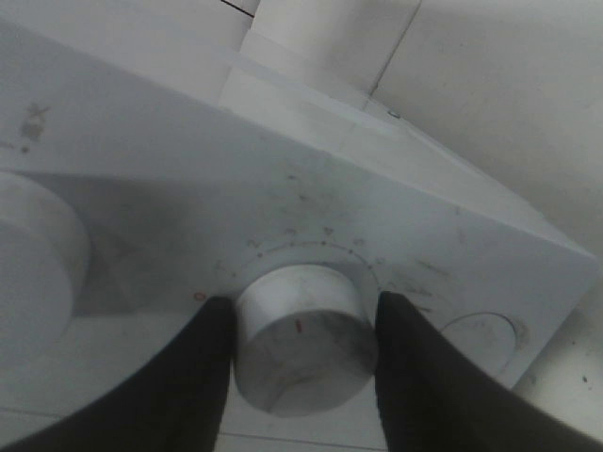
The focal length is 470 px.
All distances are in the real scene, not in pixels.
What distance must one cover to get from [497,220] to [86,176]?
0.106 m

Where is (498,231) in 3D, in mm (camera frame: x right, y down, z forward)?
(56, 7, 134)

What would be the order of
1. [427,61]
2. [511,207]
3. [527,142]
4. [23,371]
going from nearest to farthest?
1. [23,371]
2. [511,207]
3. [527,142]
4. [427,61]

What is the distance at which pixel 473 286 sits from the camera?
141mm

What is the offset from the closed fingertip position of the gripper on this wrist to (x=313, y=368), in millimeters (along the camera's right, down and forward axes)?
(3, 7, -9)

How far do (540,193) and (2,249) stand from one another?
0.657 ft

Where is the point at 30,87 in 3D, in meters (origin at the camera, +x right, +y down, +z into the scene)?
(-0.051, -0.023, 0.089)

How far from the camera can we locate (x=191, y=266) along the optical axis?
0.114m

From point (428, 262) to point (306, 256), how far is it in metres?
0.036

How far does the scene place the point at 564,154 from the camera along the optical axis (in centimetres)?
20.3

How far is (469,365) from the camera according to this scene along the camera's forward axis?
3.34 inches

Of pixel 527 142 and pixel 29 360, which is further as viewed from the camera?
pixel 527 142

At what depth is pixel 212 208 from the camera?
0.357ft

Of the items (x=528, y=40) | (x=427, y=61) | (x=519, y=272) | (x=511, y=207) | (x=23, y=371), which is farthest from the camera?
(x=427, y=61)

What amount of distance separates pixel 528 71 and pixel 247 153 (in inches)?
7.55

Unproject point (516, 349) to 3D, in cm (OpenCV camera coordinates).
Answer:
(7.2, 4.7, 15.9)

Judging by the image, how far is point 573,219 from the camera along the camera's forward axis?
18.9cm

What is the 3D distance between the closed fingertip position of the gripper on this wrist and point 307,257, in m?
0.019

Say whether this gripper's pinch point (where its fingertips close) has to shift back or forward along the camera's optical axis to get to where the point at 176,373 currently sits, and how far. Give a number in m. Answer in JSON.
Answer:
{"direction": "back", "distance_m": 0.040}

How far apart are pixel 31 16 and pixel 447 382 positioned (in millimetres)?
100

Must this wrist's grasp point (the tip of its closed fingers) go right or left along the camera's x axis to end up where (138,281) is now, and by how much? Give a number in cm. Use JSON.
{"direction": "left", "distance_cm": 3.9}

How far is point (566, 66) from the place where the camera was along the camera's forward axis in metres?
0.218

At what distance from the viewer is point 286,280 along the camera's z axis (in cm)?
11.6

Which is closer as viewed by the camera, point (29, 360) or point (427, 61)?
point (29, 360)

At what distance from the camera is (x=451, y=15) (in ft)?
1.042

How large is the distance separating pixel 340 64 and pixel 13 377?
40.1 cm

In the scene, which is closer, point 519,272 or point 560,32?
point 519,272
